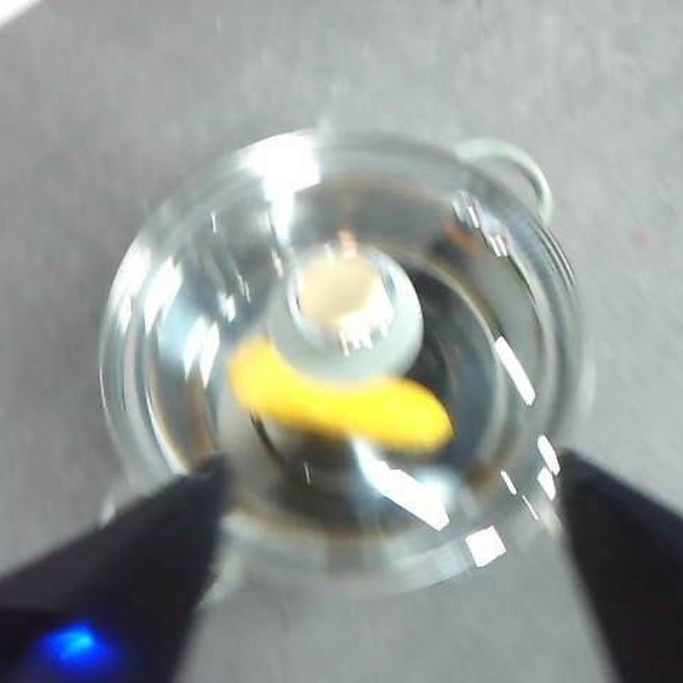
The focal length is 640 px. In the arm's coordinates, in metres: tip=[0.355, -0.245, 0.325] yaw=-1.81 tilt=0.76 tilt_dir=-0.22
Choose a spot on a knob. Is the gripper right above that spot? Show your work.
Knob: pixel (349, 305)
Spot straight below the gripper: (398, 553)
Offset right in the image ≈ -0.020 m
Offset up in the image ≈ 0.095 m
Image right, in the arm's axes = (cos(yaw), sin(yaw)) = (cos(-1.81), sin(-1.81)) = (-0.237, -0.972)
Image up, in the arm's axes = (-sin(yaw), cos(yaw)) = (0.972, -0.237)
Move = offset right * image right + offset up * image up = -0.020 * (-0.237, -0.972) + 0.095 * (0.972, -0.237) = (0.097, -0.003) m
Target = tip + move = (0.355, -0.245) + (0.097, -0.003) = (0.452, -0.248) m
Distance to move = sqrt(0.097^2 + (-0.003)^2) = 0.097 m
Lined up (within 0.02 m)? 0.097 >= 0.02, so no
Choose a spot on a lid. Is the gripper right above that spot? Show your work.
Lid: pixel (340, 357)
Spot straight below the gripper: (398, 553)
Offset right in the image ≈ -0.024 m
Offset up in the image ≈ 0.078 m
Image right, in the arm's axes = (cos(yaw), sin(yaw)) = (cos(-1.81), sin(-1.81)) = (-0.237, -0.972)
Image up, in the arm's axes = (-sin(yaw), cos(yaw)) = (0.972, -0.237)
Move = offset right * image right + offset up * image up = -0.024 * (-0.237, -0.972) + 0.078 * (0.972, -0.237) = (0.082, 0.005) m
Target = tip + move = (0.355, -0.245) + (0.082, 0.005) = (0.437, -0.240) m
Distance to move = sqrt(0.082^2 + 0.005^2) = 0.082 m
Lined up (within 0.02 m)? 0.082 >= 0.02, so no
